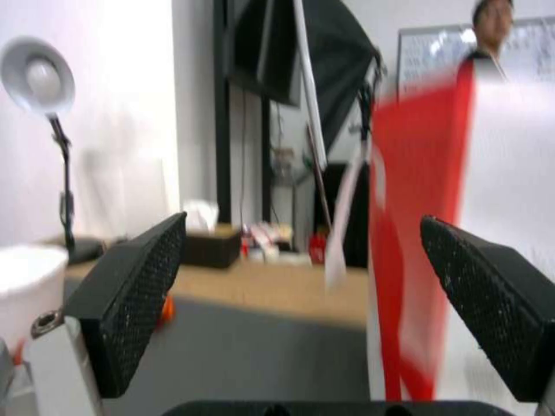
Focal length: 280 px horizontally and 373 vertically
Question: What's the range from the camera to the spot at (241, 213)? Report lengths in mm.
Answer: 1293 mm

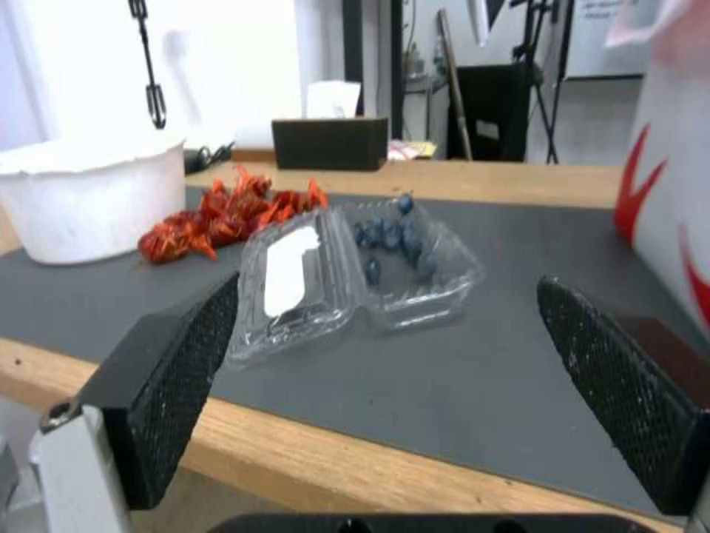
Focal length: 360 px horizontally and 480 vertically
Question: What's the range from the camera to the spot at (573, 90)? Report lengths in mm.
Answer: 2311 mm

